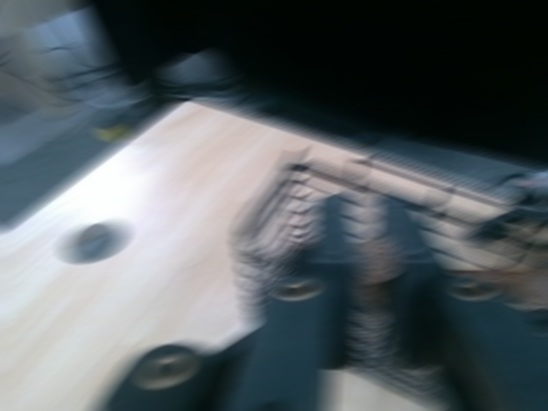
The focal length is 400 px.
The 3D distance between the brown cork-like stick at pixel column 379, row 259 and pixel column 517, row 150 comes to 121.6 cm.
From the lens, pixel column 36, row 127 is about 155.2 cm away.
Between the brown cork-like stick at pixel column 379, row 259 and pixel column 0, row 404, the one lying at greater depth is pixel column 0, row 404.
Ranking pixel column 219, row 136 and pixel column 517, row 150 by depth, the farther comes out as pixel column 517, row 150.
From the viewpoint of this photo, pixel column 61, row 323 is 34.7 cm away.
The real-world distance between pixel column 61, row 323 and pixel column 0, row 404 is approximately 6.4 cm.
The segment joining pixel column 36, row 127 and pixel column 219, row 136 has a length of 131.8 cm.
